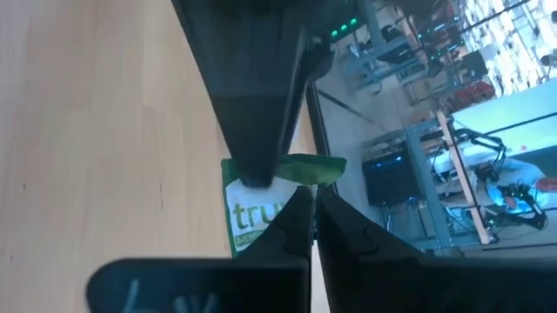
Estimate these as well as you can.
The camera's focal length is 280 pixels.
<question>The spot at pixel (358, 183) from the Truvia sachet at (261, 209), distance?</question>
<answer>About 3.01 m.</answer>
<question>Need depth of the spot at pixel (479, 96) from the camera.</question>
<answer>About 3.26 m from the camera.</answer>
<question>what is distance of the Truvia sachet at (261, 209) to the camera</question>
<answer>The camera is 0.10 m from the Truvia sachet at (261, 209).</answer>
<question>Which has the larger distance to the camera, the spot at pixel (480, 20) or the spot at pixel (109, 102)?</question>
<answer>The spot at pixel (480, 20), I'd say.</answer>
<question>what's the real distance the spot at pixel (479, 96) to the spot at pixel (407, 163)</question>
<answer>Estimated: 1.25 m.</answer>
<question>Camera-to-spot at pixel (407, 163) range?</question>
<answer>I'd say 3.02 m.</answer>
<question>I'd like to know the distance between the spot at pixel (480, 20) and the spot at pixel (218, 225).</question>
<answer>approx 4.20 m</answer>
